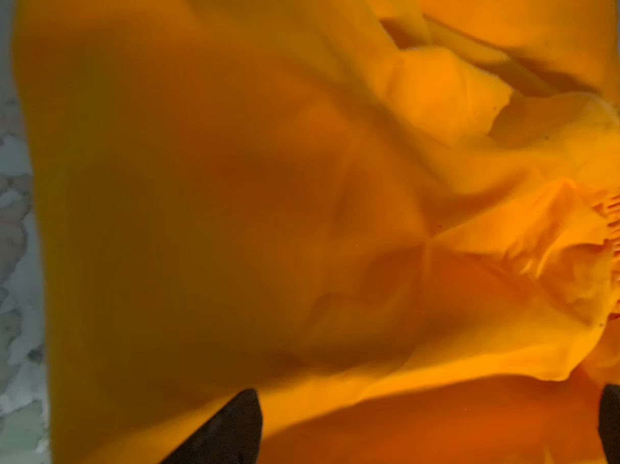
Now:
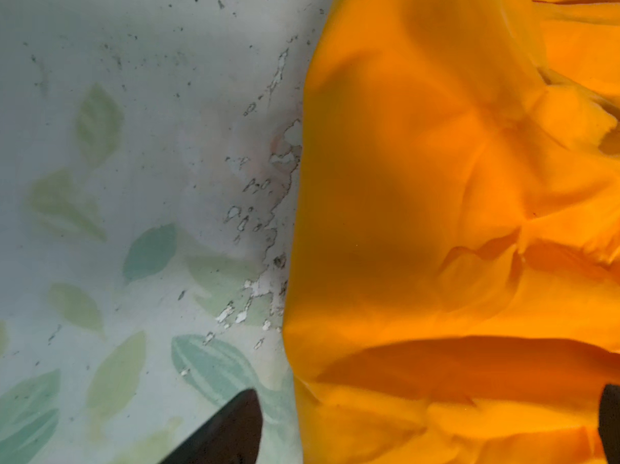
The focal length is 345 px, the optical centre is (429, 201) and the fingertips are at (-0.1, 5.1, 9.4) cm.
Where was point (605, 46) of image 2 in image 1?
out of view
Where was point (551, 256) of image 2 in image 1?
[466, 274]
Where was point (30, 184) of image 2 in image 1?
out of view
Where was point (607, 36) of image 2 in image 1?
out of view
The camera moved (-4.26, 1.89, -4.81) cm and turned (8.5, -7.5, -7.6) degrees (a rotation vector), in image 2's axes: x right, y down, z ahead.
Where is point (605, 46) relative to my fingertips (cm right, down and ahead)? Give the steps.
In image 1: out of view, so can't triangulate
Depth by eye ≈ 19.4 cm
Right of the camera ≈ 10.0 cm
Down from the camera ≈ -8.2 cm
From the fingertips = (right, down, depth) - fingertips = (10.0, -8.2, 19.4) - (-0.1, 5.1, 9.4) = (10.1, -13.3, 10.0) cm
Would closing now pinch that exact spot? no
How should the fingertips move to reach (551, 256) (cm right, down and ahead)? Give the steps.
In image 1: (466, 274)
Lens distortion: small
Without the rotation = (466, 274) rotated by (-8.5, 7.5, 7.6) degrees = (501, 340)
Parallax in y = 340 - 256 = 84 px
Pixels from centre = 340 - 201 = 139 px
Depth = (focal length * move down - pixels from centre * move ahead) / parallax = (345 * 1.89 - 139 * (-4.81)) / 84 = (652.05 - (-668.59)) / 84 = 1320.64 / 84 = 15.7 cm
Right of the camera ≈ 5.6 cm
Down from the camera ≈ 2.3 cm
From the fingertips = (right, down, depth) - fingertips = (5.6, 2.3, 15.7) - (-0.1, 5.1, 9.4) = (5.7, -2.8, 6.3) cm
Would closing now pinch that exact spot? no
